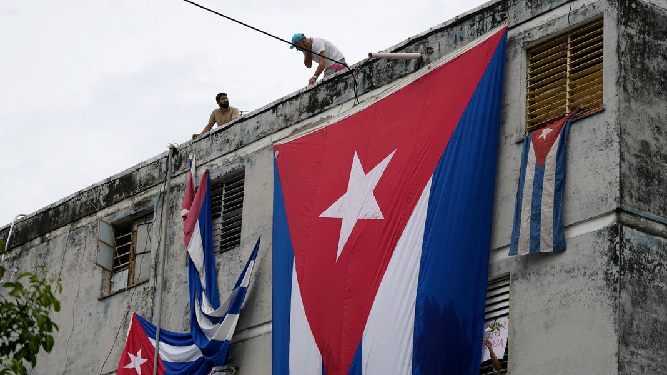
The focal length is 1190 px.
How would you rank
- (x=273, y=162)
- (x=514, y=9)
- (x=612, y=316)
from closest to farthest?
(x=612, y=316) → (x=514, y=9) → (x=273, y=162)

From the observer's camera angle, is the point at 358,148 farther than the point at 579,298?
Yes

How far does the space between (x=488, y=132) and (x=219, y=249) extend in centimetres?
605

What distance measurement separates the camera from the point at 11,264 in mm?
24119

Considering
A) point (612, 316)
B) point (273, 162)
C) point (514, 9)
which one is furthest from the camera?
point (273, 162)

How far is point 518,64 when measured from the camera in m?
15.8

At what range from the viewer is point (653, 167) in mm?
14219

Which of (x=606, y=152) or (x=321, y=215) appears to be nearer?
(x=606, y=152)

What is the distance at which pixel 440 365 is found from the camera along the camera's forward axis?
14515mm

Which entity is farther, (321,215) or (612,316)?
(321,215)

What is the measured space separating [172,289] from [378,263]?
17.5 feet

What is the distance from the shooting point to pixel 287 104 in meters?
19.5

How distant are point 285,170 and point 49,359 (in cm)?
684

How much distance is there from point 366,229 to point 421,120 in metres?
1.67

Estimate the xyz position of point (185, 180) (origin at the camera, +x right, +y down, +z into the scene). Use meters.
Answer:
(-2.58, -0.13, 20.87)

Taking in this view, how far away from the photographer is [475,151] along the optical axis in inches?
603

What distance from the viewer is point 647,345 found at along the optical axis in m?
13.3

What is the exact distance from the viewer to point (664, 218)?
46.3 ft

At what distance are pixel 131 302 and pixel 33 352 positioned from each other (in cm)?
1077

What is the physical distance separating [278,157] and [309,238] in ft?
6.22

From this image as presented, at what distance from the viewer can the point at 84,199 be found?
2296cm

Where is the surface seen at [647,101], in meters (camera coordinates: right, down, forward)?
(3.82, -1.04, 14.51)

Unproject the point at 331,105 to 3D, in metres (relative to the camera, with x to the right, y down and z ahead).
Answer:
(-0.03, -1.28, 18.66)
